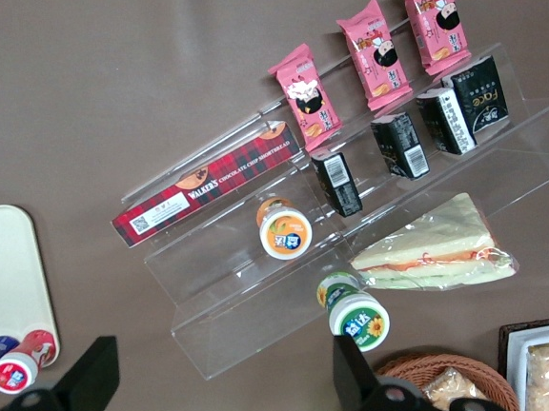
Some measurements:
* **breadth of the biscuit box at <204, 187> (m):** 0.04
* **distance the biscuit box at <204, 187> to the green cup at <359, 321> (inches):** 9
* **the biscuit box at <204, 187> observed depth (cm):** 43
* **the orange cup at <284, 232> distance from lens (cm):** 39
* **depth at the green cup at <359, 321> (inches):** 14
